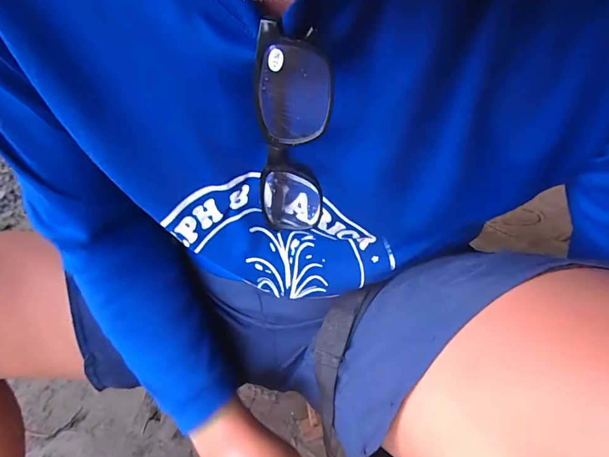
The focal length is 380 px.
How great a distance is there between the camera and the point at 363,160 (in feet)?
0.708

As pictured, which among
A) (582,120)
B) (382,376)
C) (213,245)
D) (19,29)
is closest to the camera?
(582,120)

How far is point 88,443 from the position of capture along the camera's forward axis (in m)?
0.658

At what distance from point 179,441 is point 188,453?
1.17 inches

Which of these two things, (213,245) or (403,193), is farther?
(213,245)

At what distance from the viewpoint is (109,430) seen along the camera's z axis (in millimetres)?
670

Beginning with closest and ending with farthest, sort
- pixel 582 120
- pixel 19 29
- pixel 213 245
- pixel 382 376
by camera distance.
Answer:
pixel 582 120 < pixel 19 29 < pixel 382 376 < pixel 213 245

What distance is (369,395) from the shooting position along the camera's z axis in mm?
258

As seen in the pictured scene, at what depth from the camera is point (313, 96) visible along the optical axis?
191 mm

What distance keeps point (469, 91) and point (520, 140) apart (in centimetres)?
3.8

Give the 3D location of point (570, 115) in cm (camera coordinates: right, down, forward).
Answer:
(12.0, -5.1, 17.2)

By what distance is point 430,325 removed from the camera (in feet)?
0.725

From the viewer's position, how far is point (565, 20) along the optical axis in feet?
0.491

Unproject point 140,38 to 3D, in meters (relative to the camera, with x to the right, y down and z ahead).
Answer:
(-0.083, -0.096, 0.199)

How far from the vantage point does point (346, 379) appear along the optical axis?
0.296 metres

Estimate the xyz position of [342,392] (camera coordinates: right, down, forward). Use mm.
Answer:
(31, 131, 302)

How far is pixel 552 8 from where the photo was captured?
15.0cm

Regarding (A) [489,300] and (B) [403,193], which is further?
(B) [403,193]

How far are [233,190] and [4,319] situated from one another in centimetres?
30.1

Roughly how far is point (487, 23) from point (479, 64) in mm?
16

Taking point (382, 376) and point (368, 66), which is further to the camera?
point (382, 376)

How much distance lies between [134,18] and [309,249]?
180mm
